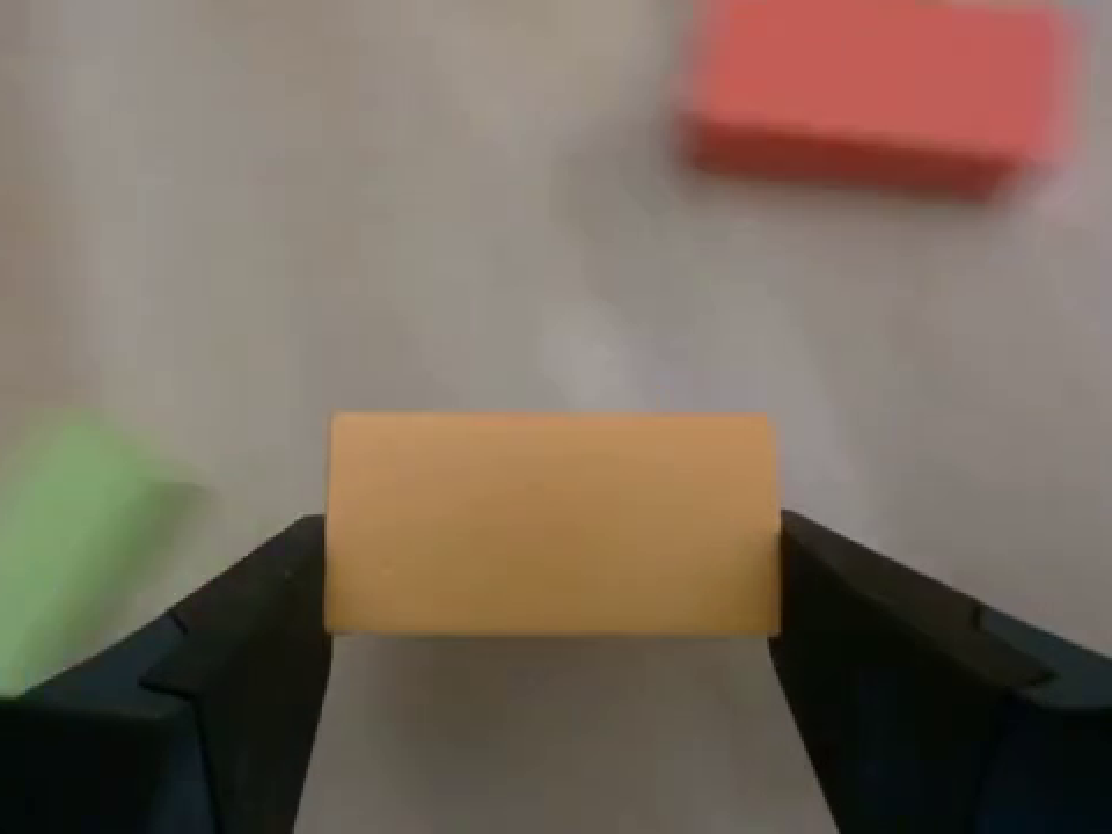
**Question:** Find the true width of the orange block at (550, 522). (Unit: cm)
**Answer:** 2.8 centimeters

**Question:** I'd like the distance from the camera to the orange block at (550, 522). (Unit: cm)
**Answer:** 9.5 centimeters

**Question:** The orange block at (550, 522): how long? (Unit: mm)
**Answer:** 58 millimeters

